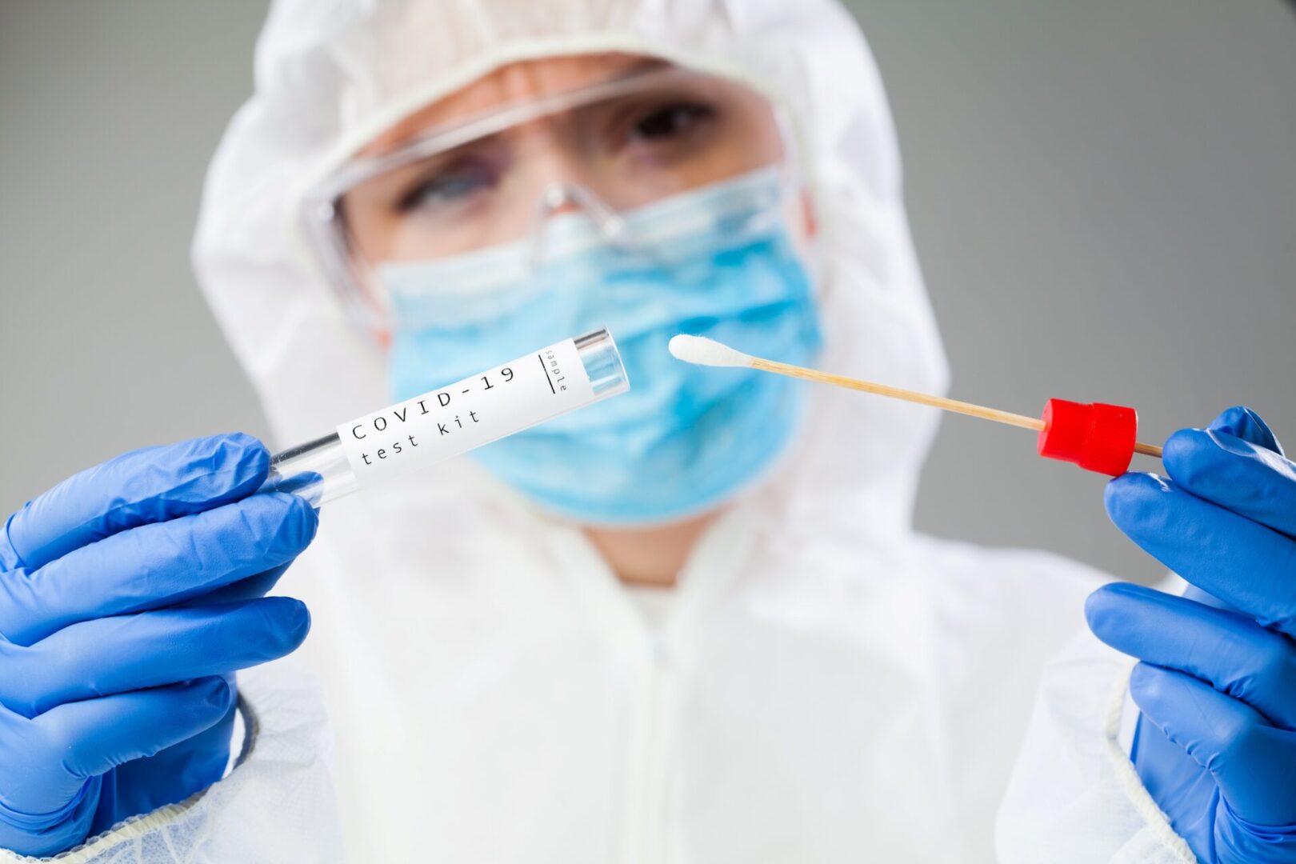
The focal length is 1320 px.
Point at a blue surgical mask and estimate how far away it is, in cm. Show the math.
Pixel: (641, 310)
Edge pixels: (392, 360), (819, 337)
Apparent size = √((819 − 392)² + (360 − 337)²) = 428 px
Physical size ≈ 14.2 cm
Depth = focal length × physical size / apparent size = 1320 × 14.2 / 428 = 43.8 cm
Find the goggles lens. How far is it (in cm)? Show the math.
Pixel: (541, 167)
Edge pixels: (315, 230), (770, 105)
Apparent size = √((770 − 315)² + (230 − 105)²) = 472 px
Physical size ≈ 16.2 cm
Depth = focal length × physical size / apparent size = 1320 × 16.2 / 472 = 45.3 cm
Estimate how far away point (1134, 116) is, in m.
0.571
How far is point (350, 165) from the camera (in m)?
0.451
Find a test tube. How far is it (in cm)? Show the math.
Pixel: (451, 420)
Edge pixels: (257, 490), (620, 358)
Apparent size = √((620 − 257)² + (490 − 358)²) = 386 px
Physical size ≈ 9.3 cm
Depth = focal length × physical size / apparent size = 1320 × 9.3 / 386 = 31.8 cm
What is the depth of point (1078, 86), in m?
0.571
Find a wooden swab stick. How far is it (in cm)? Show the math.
Pixel: (736, 358)
Edge pixels: (670, 342), (1160, 451)
Apparent size = √((1160 − 670)² + (451 − 342)²) = 502 px
Physical size ≈ 11.7 cm
Depth = focal length × physical size / apparent size = 1320 × 11.7 / 502 = 30.8 cm
